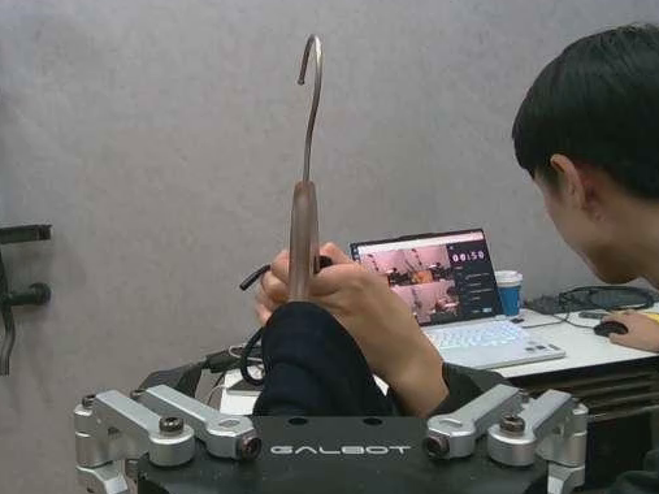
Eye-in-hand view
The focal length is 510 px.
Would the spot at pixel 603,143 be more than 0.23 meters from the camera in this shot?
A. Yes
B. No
A

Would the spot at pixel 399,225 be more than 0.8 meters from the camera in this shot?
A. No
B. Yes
B

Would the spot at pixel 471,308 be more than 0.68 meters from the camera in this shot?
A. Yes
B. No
A

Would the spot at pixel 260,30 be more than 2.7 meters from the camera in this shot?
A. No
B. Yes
A

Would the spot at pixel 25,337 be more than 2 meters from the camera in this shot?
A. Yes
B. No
B

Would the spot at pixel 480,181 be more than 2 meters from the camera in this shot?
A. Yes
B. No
B

